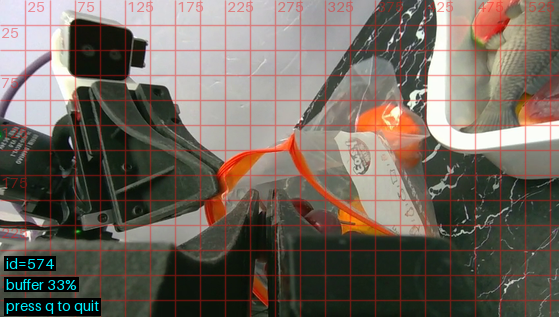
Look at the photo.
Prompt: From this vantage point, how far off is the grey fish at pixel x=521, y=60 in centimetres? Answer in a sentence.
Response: The z-distance from the camera to the grey fish at pixel x=521, y=60 is 27.9 centimeters.

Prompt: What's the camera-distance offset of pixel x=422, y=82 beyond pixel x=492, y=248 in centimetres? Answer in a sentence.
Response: The depth gap between pixel x=492, y=248 and the farther pixel x=422, y=82 is 16.1 centimeters.

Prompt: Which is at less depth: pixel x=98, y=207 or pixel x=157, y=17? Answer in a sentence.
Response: Of pixel x=98, y=207 and pixel x=157, y=17, the shallower in depth is pixel x=98, y=207.

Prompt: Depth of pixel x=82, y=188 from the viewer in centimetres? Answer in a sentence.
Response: In this image, the depth of pixel x=82, y=188 is roughly 19.1 centimeters.

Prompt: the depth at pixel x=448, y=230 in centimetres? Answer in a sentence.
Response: The depth of pixel x=448, y=230 is 35.6 centimeters.

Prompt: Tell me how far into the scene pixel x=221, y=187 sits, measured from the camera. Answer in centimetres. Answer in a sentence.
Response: From the viewpoint of this photo, pixel x=221, y=187 is 15.0 centimeters away.

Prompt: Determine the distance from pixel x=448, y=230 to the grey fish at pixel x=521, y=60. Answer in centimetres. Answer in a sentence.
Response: Between pixel x=448, y=230 and the grey fish at pixel x=521, y=60, the distance is 20.3 centimeters.

